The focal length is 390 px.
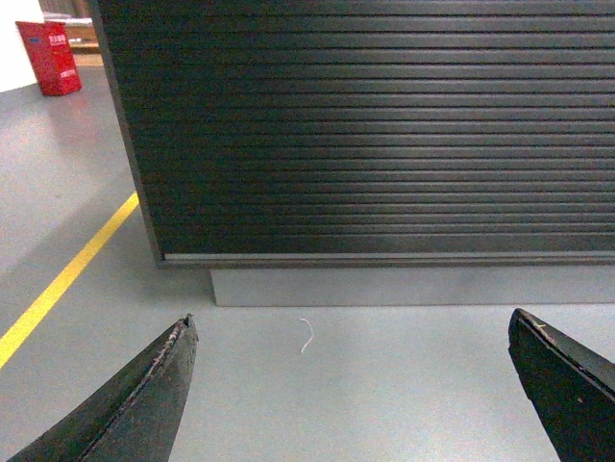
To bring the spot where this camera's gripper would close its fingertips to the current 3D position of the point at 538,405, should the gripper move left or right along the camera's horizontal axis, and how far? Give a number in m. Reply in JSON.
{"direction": "right", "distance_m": 0.042}

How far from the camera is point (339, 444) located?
24.39 inches

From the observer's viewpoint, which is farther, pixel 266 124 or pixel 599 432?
pixel 266 124

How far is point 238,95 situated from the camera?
2.018 feet

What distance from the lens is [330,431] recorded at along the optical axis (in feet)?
2.096

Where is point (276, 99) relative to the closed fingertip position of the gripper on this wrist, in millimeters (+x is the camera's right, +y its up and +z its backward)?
(-76, 247, -520)

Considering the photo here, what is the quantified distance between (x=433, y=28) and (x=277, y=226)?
414mm

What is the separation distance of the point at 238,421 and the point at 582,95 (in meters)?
0.784

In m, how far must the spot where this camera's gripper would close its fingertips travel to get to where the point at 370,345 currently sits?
0.744

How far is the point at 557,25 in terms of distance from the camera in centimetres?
56.6

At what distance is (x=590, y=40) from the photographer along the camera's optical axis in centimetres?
57.6

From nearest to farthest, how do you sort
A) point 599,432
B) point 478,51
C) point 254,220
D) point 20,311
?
1. point 599,432
2. point 478,51
3. point 254,220
4. point 20,311

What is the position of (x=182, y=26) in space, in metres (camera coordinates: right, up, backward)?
(-0.201, 0.314, -0.566)

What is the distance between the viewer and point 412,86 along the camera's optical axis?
0.612 m

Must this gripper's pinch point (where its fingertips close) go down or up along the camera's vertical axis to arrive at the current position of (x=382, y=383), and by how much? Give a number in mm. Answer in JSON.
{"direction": "down", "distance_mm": 249}

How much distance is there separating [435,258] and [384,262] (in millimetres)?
102

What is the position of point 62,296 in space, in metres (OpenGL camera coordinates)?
(-0.623, -0.141, -0.933)

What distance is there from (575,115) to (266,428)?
732 mm

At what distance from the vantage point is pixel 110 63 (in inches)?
23.32

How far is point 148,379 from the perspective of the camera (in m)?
0.077

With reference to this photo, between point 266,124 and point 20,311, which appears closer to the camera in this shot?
point 266,124

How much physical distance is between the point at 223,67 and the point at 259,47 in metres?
0.065

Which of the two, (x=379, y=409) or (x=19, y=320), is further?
(x=19, y=320)

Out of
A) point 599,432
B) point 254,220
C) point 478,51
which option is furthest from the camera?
point 254,220

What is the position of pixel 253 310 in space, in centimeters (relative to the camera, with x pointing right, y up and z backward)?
(-15.0, -16.5, -89.1)

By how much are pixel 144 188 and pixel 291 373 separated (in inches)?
17.36

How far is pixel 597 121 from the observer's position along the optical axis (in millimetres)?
643
